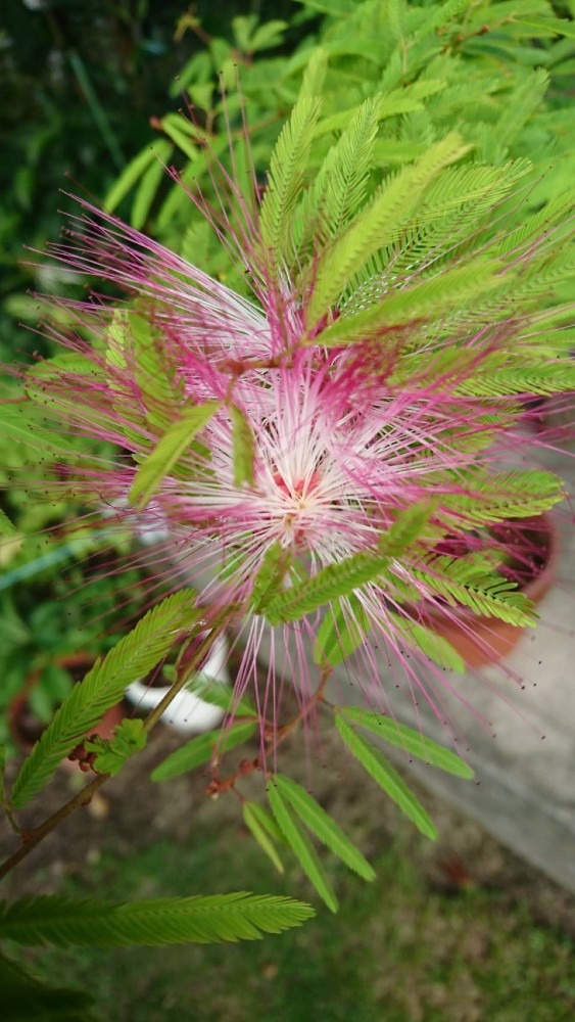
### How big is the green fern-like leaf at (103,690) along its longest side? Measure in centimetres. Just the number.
4

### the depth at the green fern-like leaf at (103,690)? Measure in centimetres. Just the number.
14

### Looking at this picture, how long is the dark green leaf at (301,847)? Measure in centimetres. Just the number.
3

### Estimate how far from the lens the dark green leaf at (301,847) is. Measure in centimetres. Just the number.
18

